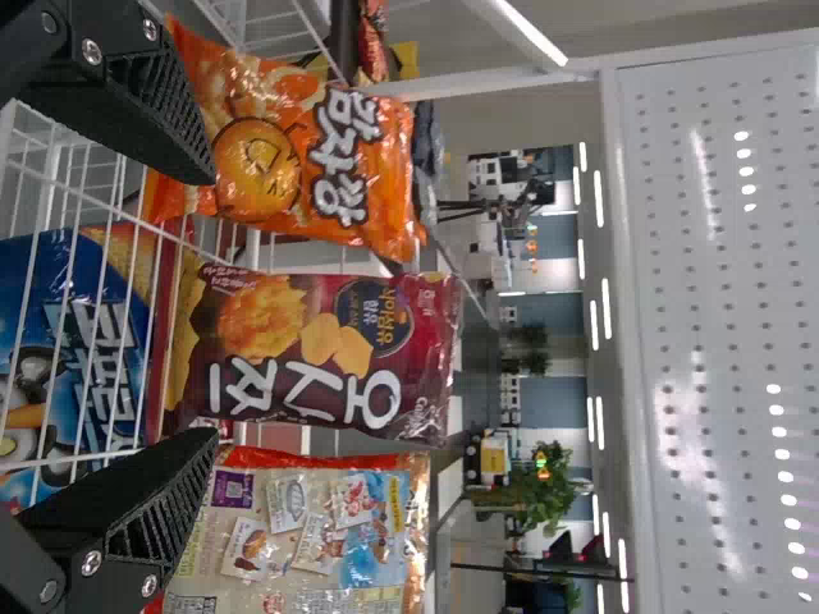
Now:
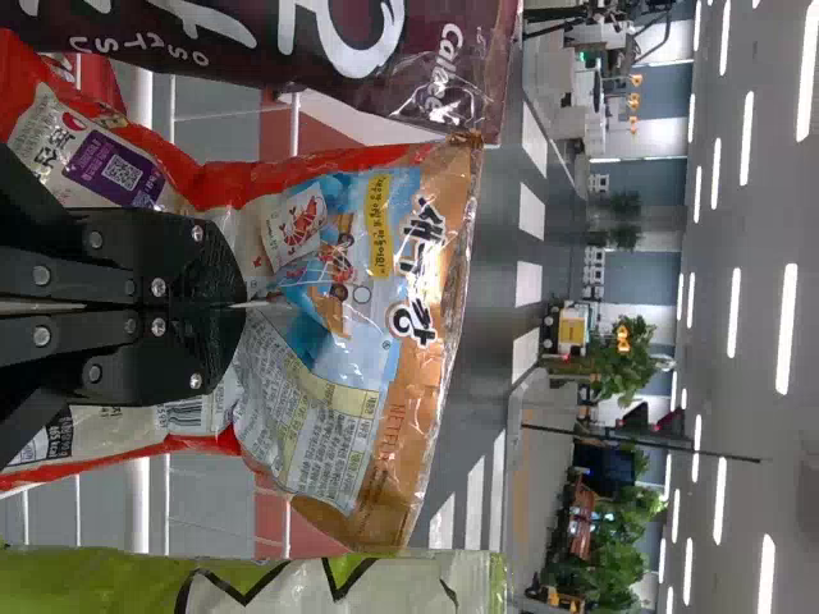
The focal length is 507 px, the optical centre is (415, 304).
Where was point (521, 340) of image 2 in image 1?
[445, 473]
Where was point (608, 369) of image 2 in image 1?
[531, 497]
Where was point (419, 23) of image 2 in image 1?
[407, 400]
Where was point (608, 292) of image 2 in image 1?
[525, 417]
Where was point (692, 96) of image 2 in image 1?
[580, 241]
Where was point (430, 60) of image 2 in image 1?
[412, 413]
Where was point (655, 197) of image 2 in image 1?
[559, 326]
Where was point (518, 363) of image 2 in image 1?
[444, 497]
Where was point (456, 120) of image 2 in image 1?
[423, 438]
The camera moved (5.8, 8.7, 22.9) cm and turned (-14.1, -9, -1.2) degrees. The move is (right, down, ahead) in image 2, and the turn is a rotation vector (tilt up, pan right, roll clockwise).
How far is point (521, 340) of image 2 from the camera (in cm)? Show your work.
Same point in image 1: (445, 473)
Lens distortion: small
Without the rotation = (445, 473) rotated by (14.1, 9, 1.2) degrees = (521, 346)
Disparity in y = 346 − 340 = 6 px, too small to triangulate
Depth by eye ≈ 561.6 cm
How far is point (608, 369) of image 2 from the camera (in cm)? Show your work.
Same point in image 1: (531, 497)
Lens distortion: small
Without the rotation = (531, 497) rotated by (14.1, 9, 1.2) degrees = (606, 373)
Disparity in y = 373 − 369 = 4 px, too small to triangulate
Depth by eye ≈ 644.3 cm
